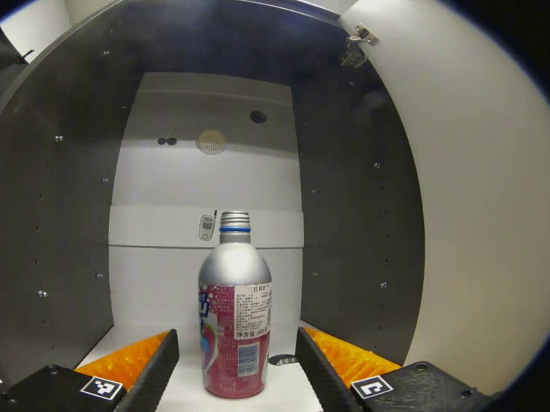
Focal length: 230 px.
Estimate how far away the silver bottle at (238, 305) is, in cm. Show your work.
True size ≈ 5.4 cm
Edge pixels: (198, 305), (272, 305)
Size in the image = 272 − 198 = 74 px
Distance from the camera = focal length × true size / size in the image = 230 × 5.4 / 74 = 16.8 cm
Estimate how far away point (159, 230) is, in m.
0.350
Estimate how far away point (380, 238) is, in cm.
22.4
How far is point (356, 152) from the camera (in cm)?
25.9
